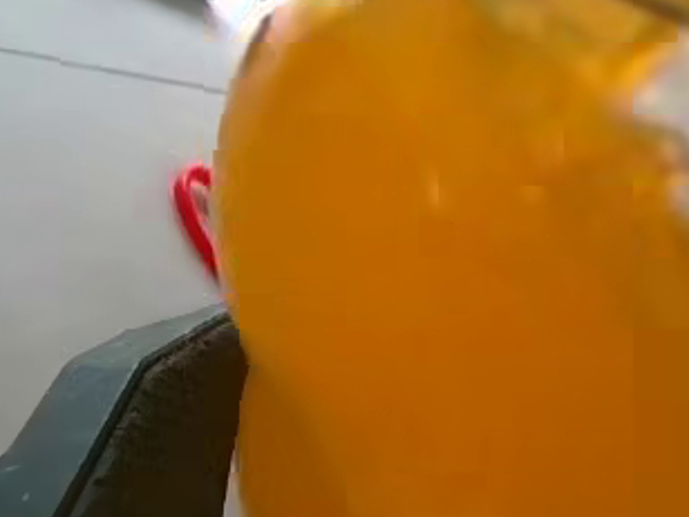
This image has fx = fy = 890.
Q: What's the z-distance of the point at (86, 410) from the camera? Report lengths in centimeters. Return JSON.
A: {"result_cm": 7.3}
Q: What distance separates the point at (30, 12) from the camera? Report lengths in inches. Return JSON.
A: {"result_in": 18.3}
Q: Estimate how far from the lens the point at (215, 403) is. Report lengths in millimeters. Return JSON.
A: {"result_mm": 84}
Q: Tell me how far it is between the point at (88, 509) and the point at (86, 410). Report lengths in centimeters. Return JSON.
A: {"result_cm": 1.1}
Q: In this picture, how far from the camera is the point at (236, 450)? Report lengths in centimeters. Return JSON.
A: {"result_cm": 9.0}
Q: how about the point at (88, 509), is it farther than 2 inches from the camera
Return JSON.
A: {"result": true}
